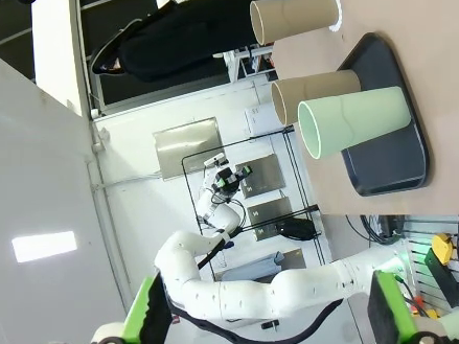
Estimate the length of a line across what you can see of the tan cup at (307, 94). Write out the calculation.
True span ≈ 16.8 cm
Endpoints: (274, 106), (357, 78)
Span in the image = √((357 - 274)² + (106 - 78)²) = 88 px
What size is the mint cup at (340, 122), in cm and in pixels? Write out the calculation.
True span ≈ 16.9 cm
Endpoints: (301, 132), (407, 106)
Span in the image = √((407 - 301)² + (132 - 106)²) = 109 px
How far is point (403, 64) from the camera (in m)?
0.53
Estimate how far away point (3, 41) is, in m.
3.68
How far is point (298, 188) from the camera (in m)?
4.25
